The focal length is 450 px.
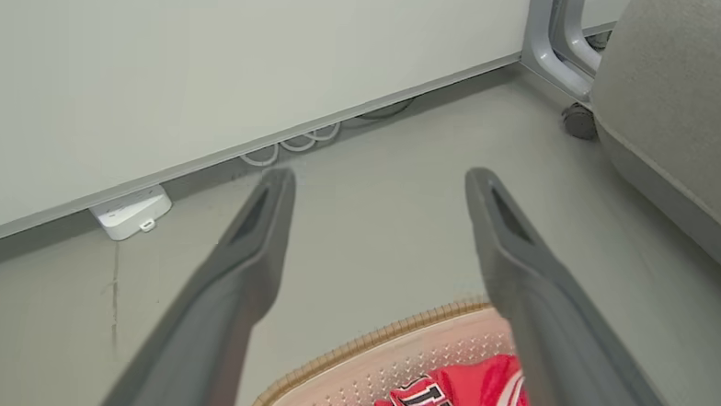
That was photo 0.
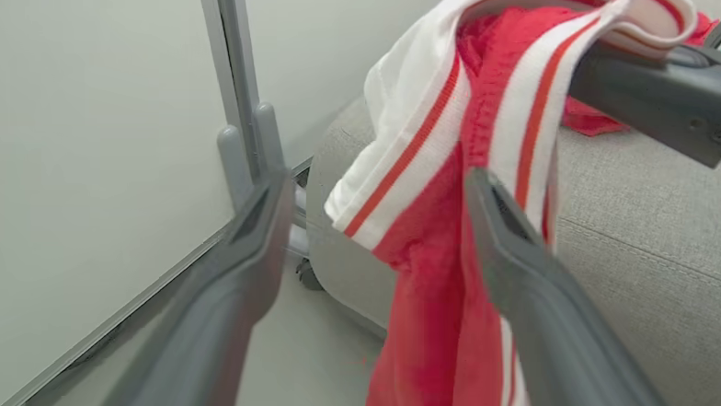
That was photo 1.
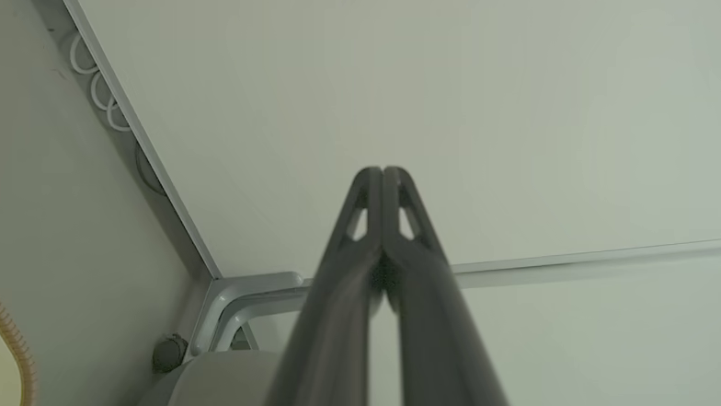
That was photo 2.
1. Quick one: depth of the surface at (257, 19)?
about 605mm
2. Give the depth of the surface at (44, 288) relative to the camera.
about 637mm
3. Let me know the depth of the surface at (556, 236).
about 836mm
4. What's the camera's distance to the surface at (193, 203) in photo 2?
about 839mm
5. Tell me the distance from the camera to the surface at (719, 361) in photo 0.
about 482mm
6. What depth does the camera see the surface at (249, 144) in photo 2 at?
about 744mm
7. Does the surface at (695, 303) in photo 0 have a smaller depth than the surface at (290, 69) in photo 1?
yes
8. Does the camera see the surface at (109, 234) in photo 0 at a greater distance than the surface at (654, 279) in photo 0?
yes
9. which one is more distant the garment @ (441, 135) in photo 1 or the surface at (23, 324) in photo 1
the surface at (23, 324) in photo 1
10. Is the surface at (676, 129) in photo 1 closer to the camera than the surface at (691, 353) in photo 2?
yes
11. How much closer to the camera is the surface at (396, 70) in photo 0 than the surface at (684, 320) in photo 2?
278mm
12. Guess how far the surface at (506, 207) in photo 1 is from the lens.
about 85mm
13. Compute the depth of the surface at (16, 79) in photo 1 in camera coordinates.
about 431mm
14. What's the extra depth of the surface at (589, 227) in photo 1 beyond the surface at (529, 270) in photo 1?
about 277mm
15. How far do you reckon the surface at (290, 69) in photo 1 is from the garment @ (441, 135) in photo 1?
about 676mm
